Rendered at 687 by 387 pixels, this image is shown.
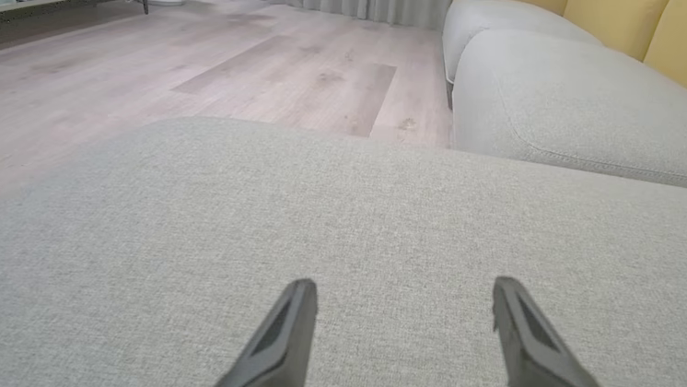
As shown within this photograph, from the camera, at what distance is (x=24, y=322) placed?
0.236 m

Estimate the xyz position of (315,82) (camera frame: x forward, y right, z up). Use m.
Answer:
(1.975, -0.109, 0.455)

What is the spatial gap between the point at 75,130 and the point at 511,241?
1.364 metres

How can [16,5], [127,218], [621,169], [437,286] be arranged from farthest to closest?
1. [16,5]
2. [621,169]
3. [127,218]
4. [437,286]

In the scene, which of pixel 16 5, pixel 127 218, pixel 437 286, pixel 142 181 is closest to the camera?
pixel 437 286

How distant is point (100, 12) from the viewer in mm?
2758

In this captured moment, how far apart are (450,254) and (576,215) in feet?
0.436

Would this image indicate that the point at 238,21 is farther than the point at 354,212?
Yes

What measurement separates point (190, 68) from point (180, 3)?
63.09 inches

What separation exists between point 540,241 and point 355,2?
3.658 metres

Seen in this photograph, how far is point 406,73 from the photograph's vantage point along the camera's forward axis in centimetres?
229.0

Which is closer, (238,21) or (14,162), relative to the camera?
(14,162)

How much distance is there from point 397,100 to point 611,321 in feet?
5.612

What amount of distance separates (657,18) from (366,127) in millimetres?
1049

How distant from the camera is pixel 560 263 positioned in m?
0.284

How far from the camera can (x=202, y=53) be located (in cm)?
219.4

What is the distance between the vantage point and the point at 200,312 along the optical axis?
0.239 m

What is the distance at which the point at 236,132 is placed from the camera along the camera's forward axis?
0.473m

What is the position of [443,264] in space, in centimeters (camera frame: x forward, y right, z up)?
(27.8, 6.3, -4.5)

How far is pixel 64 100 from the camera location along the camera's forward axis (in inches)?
61.08

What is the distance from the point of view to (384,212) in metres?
0.331

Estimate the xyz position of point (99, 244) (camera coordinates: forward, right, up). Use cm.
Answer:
(29.1, -14.8, -3.2)
